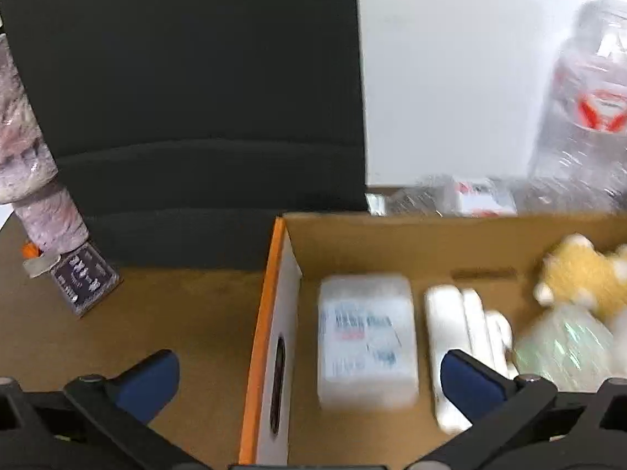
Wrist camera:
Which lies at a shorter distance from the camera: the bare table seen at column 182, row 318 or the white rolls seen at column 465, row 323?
the white rolls
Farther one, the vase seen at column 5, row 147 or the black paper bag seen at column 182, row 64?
the vase
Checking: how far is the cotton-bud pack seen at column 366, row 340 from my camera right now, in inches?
9.9 inches
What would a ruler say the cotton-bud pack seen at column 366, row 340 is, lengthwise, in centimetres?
9.3 centimetres
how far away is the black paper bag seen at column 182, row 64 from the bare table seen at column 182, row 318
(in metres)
0.202 metres
